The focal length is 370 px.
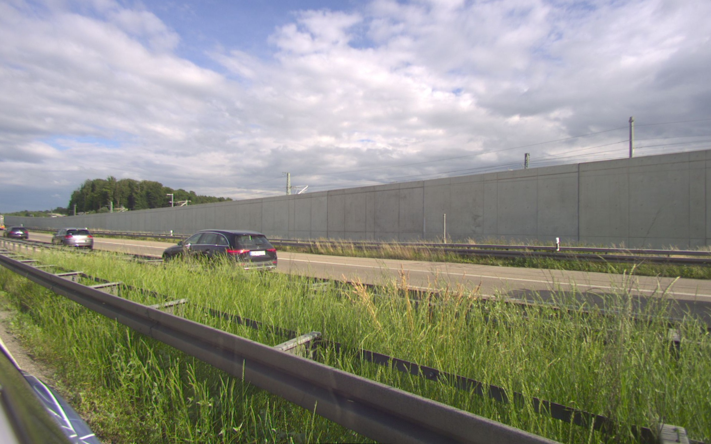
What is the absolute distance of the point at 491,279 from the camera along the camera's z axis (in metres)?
11.8

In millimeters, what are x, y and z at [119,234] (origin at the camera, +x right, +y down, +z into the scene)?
(-34586, 2009, 55373)

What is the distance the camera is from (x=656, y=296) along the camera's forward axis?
870cm

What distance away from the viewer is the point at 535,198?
2241 centimetres

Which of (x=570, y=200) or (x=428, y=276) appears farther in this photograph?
(x=570, y=200)

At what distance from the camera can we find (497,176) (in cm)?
2391

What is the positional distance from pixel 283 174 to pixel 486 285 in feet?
205

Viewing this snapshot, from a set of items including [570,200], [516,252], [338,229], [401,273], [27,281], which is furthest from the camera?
[338,229]

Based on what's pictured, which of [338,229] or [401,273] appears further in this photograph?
[338,229]

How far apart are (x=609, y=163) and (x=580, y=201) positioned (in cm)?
239

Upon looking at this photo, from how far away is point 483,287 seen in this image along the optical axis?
9.92 m

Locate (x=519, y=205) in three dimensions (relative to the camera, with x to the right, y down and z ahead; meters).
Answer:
(10.55, -0.90, 23.03)

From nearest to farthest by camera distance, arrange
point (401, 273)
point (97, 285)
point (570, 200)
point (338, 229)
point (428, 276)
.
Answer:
point (97, 285), point (428, 276), point (401, 273), point (570, 200), point (338, 229)

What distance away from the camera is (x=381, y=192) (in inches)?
1177

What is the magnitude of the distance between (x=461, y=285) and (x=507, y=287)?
1.20 m

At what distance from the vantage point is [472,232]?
25.0m

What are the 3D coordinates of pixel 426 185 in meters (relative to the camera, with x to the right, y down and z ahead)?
(5.68, -2.54, 27.29)

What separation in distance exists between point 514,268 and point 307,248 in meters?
11.1

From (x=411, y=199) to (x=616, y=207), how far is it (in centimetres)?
1276

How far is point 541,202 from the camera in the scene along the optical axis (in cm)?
2221

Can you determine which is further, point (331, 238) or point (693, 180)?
point (331, 238)

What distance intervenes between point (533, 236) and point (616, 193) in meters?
4.75

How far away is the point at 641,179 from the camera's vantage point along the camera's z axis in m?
19.1
